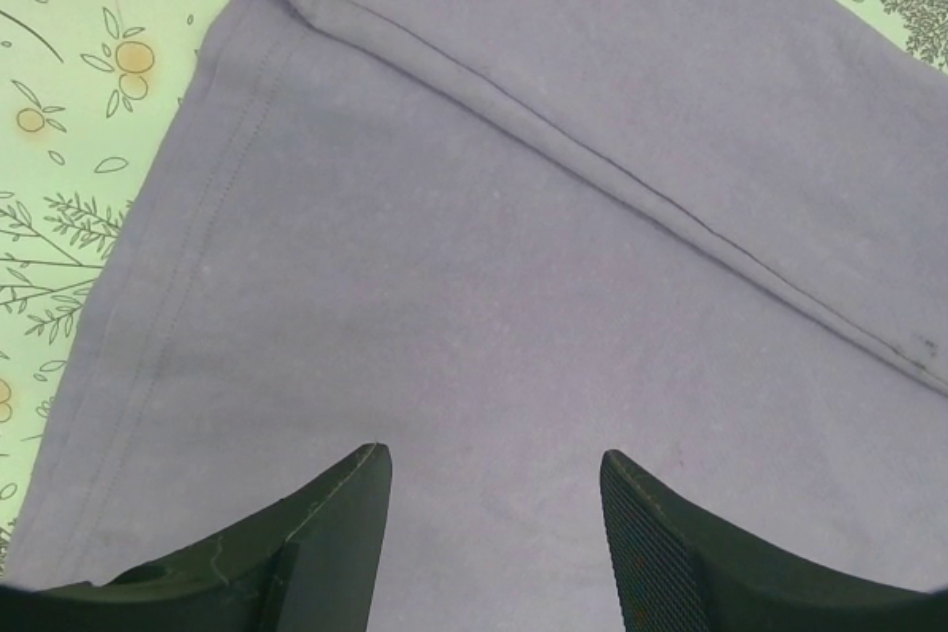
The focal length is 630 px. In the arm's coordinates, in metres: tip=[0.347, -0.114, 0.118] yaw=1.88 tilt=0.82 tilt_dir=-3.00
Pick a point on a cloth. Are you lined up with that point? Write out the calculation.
Cloth: pixel (510, 278)
Where the gripper would land if lowered straight down: (447, 414)
Error right in the image: about 0.025 m
Error up in the image: about 0.054 m
Image right, in the arm's axes = (cos(yaw), sin(yaw)) = (cos(1.88), sin(1.88)) = (-0.304, 0.953)
Image up, in the arm's axes = (-sin(yaw), cos(yaw)) = (-0.953, -0.304)
Move = error right * image right + error up * image up = 0.025 * (-0.304, 0.953) + 0.054 * (-0.953, -0.304) = (-0.059, 0.007) m
Goal = tip + move = (0.347, -0.114) + (-0.059, 0.007) = (0.288, -0.107) m
Length of the move = sqrt((-0.059)^2 + 0.007^2) = 0.059 m
Lined up (within 0.02 m)? 0.059 >= 0.02, so no
